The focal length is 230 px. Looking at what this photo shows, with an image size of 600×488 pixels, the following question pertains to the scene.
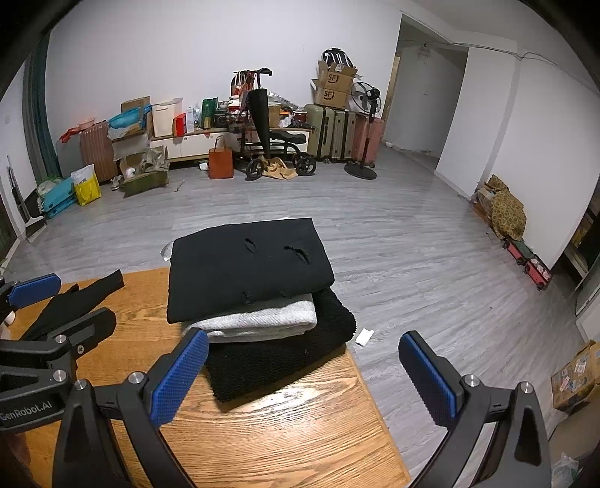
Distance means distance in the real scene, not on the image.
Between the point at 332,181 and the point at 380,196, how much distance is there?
20.83 inches

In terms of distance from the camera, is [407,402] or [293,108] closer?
[407,402]

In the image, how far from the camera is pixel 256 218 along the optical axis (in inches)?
65.71

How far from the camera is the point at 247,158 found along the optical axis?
2.13 metres

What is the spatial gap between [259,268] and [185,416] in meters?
0.35

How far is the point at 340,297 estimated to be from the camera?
1231 millimetres

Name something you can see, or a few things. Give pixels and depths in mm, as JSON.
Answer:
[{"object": "table", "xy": [262, 442], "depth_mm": 343}]

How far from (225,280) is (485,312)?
68.75 inches

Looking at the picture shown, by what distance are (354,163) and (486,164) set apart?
202.6cm

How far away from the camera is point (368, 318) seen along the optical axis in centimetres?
115.0

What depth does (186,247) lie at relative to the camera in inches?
16.05

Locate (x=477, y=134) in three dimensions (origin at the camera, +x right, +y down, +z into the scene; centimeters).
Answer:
(259.4, -185.0, 225.6)

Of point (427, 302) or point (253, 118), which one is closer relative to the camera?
point (427, 302)

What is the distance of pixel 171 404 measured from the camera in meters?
0.07

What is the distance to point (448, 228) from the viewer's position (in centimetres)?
200.3

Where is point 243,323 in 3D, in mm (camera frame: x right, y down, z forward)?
(-97, 105, 371)

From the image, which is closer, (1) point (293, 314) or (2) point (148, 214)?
(1) point (293, 314)

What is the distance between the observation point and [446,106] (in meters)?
3.28
